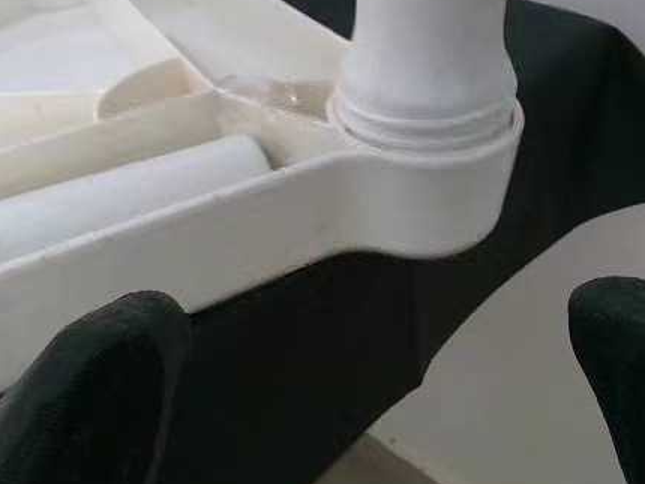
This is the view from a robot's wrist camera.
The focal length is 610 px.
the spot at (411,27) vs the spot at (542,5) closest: The spot at (411,27)
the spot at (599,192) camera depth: 36.4 cm
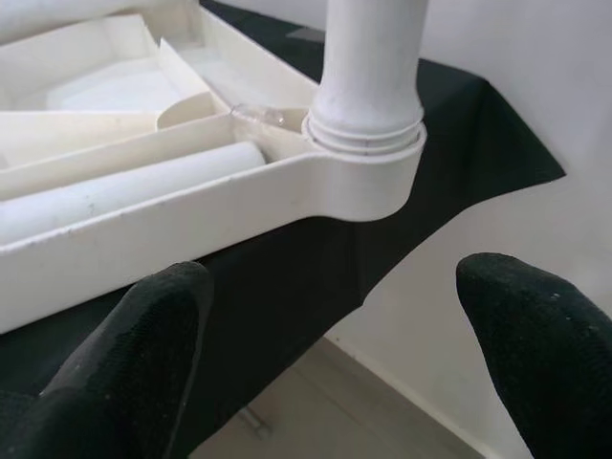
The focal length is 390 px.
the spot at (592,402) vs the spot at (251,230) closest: The spot at (592,402)
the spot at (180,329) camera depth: 7.9 cm
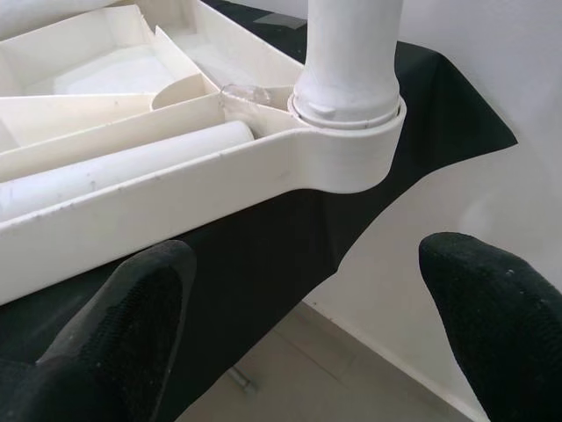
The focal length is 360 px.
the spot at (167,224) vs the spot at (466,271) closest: The spot at (466,271)
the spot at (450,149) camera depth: 35.7 cm
